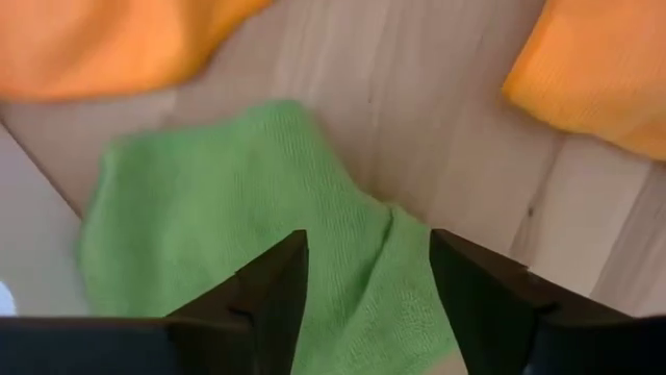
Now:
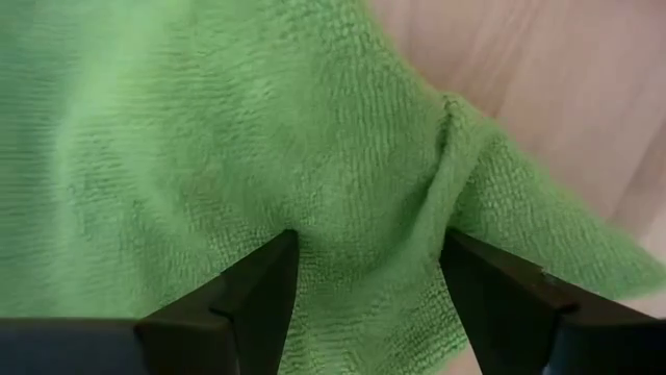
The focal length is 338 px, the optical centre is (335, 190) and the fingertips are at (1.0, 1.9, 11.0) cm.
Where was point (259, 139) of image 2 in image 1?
[277, 230]
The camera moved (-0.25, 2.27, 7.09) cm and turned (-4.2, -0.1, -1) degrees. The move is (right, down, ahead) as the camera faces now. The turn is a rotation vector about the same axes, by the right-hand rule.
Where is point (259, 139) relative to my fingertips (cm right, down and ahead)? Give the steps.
In image 1: (277, 230)
Lens distortion: small
With the camera's turn undone = (277, 230) rotated by (4.2, 0.1, 1) degrees = (277, 204)
Disparity in y = 204 - 139 = 65 px
Pixels from centre = 204 - 190 = 14 px
Depth = (focal length * move down - pixels from centre * move ahead) / disparity = (338 * 2.27 - 14 * 7.09) / 65 = (767.26 - 99.26) / 65 = 668 / 65 = 10.3 cm
Right of the camera = (x - centre x) * depth / focal length = (259 - 335) * 10.3 / 338 = -2.3 cm
Down from the camera = (y - centre y) * depth / focal length = (139 - 190) * 10.3 / 338 = -1.6 cm
From the fingertips = (right, down, depth) - fingertips = (-2.3, -1.6, 10.3) - (1.0, 1.9, 11.0) = (-3.3, -3.5, -0.7) cm
Between the fingers? no
